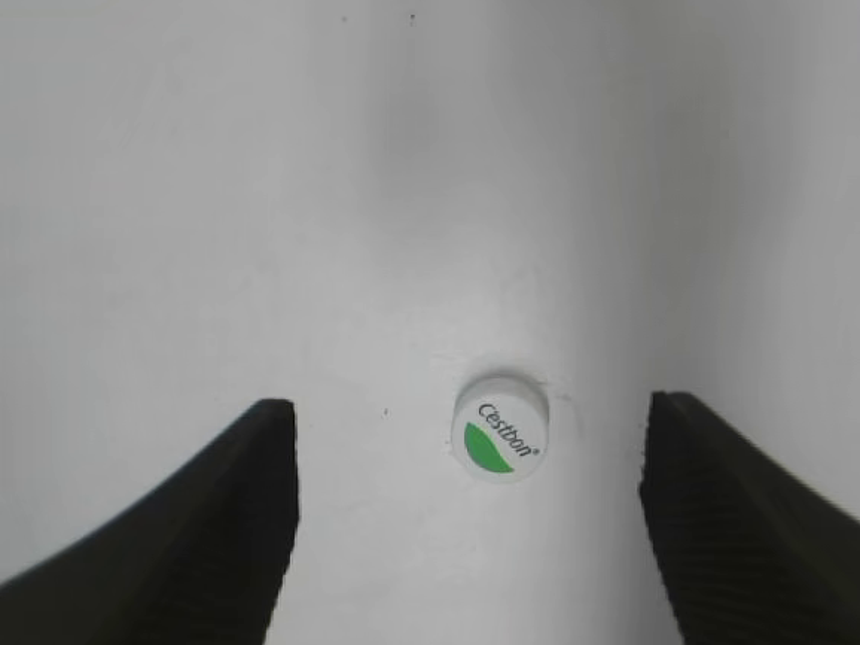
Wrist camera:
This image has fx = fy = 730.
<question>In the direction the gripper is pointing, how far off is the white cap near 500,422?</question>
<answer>About 0.086 metres along the axis.</answer>
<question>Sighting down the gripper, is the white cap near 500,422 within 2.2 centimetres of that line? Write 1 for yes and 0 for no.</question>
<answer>0</answer>
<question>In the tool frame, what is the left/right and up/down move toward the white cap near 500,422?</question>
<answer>Move the gripper 0.010 metres to the right and 0.053 metres down.</answer>
